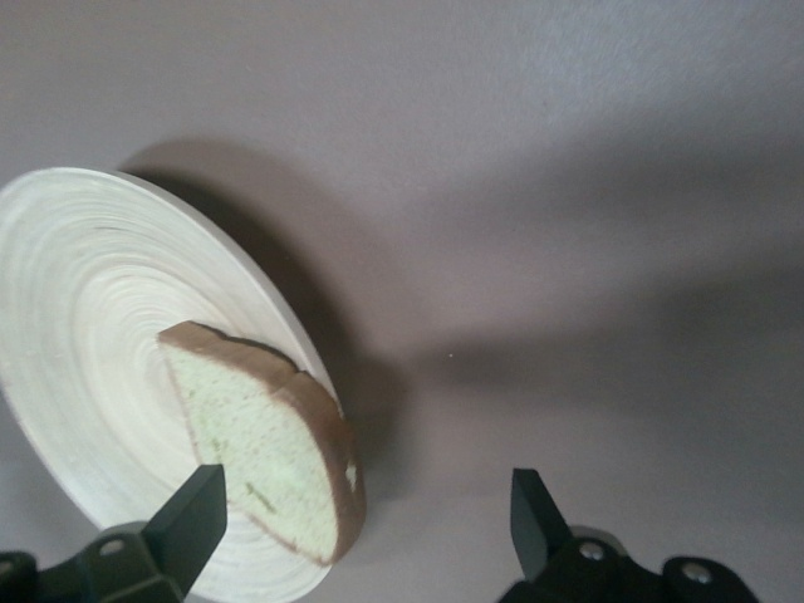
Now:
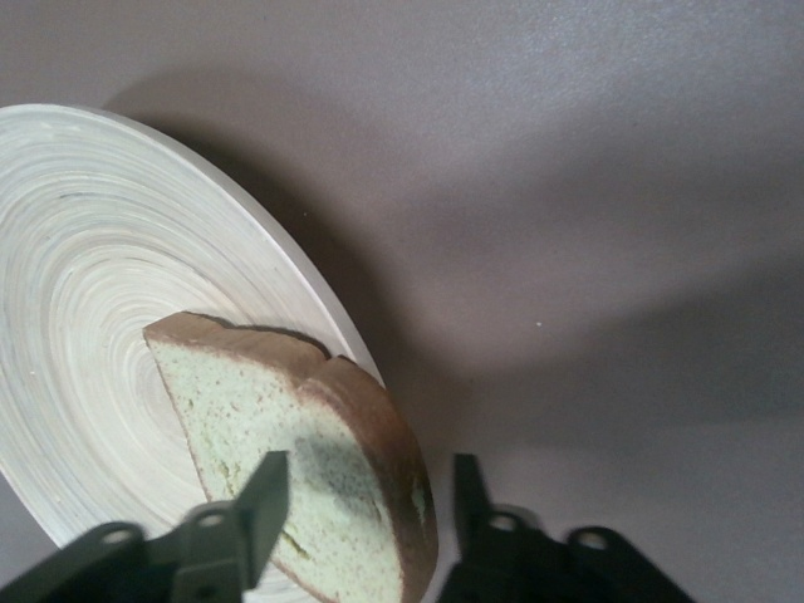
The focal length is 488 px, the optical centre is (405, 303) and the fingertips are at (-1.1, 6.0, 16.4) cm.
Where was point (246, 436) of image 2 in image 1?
[234, 422]
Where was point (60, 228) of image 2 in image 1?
[94, 249]
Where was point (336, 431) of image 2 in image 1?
[297, 425]
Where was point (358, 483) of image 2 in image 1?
[310, 462]
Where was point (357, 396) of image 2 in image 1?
[312, 403]
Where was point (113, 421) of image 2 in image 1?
[123, 399]
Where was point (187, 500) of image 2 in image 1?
[182, 467]
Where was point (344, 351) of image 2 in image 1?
[307, 368]
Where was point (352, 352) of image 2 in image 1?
[312, 370]
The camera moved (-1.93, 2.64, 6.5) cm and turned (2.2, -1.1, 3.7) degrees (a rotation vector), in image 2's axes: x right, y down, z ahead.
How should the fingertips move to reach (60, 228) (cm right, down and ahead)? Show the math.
Match in image 1: (94, 249)
Lens distortion: small
Without the rotation = (94, 249) rotated by (-2.2, 1.1, -3.7) degrees = (106, 288)
Shift in y = 288 - 228 = 60 px
Pixels from centre = 288 - 303 = -15 px
Depth = (focal length × move down - pixels from centre × move ahead) / shift = (488 × 2.64 - (-15) × 6.5) / 60 = (1288.32 - (-97.5)) / 60 = 1385.82 / 60 = 23.1 cm
Right of the camera ≈ -16.5 cm
Down from the camera ≈ -3.6 cm
Offset = (right, down, depth) - fingertips = (-16.5, -3.6, 23.1) - (-1.1, 6.0, 16.4) = (-15.4, -9.6, 6.7) cm
Between the fingers? no
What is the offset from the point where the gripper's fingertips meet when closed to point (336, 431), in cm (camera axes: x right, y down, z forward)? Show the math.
Match in image 1: (297, 425)
Lens distortion: small
Without the rotation = (297, 425) rotated by (-2.2, 1.1, -3.7) degrees = (314, 451)
Shift in x = 314 - 336 = -22 px
Pixels from centre = 314 - 405 = -91 px
Depth = (focal length × move right - pixels from centre × move ahead) / shift = (488 × (-1.93) - (-91) × 6.5) / (-22) = (-941.84 - (-591.5)) / (-22) = -350.34 / (-22) = 15.9 cm
Right of the camera = (x - centre x) × depth / focal length = (336 - 405) × 15.9 / 488 = -2.2 cm
Down from the camera = (y - centre y) × depth / focal length = (431 - 303) × 15.9 / 488 = 4.2 cm
Offset = (right, down, depth) - fingertips = (-2.2, 4.2, 15.9) - (-1.1, 6.0, 16.4) = (-1.1, -1.8, -0.5) cm
Between the fingers? no
